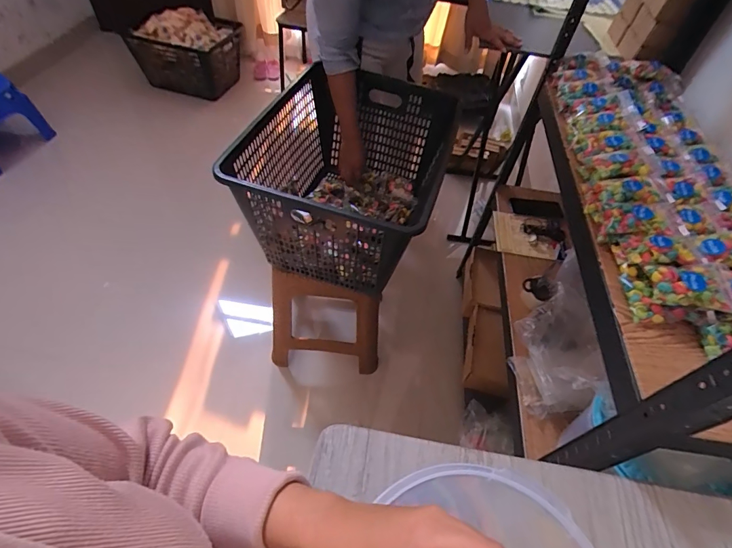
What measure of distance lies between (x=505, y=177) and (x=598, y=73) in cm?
41.0

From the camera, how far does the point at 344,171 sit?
4.150ft

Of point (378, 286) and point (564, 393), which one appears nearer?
point (564, 393)

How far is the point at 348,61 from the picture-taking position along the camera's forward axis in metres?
1.057

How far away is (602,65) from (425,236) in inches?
58.33

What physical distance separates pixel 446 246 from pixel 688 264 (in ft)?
5.833

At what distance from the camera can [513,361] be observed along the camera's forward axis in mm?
872

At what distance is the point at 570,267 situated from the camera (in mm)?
1056

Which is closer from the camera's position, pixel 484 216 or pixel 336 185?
pixel 336 185

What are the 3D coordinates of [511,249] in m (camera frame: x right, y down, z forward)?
(0.423, -0.071, 1.119)

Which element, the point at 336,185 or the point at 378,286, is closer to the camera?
the point at 378,286

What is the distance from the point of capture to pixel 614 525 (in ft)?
1.529

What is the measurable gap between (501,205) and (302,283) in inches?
28.25

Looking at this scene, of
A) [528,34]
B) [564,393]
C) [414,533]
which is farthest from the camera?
[528,34]

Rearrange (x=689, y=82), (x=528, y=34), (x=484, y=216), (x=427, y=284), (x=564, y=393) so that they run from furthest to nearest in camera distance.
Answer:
(x=427, y=284)
(x=484, y=216)
(x=528, y=34)
(x=689, y=82)
(x=564, y=393)

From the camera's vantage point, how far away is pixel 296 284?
3.503 feet

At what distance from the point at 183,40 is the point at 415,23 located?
1869 mm

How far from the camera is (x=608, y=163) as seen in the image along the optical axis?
2.249ft

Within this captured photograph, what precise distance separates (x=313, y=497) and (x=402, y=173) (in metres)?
1.110

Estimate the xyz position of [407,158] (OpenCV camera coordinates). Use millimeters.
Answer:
(132, -368, 1229)

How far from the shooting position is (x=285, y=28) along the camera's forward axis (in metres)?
2.464

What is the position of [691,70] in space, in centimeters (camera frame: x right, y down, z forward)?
(76.2, -47.7, 89.2)

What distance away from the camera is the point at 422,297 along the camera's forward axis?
184.2 cm
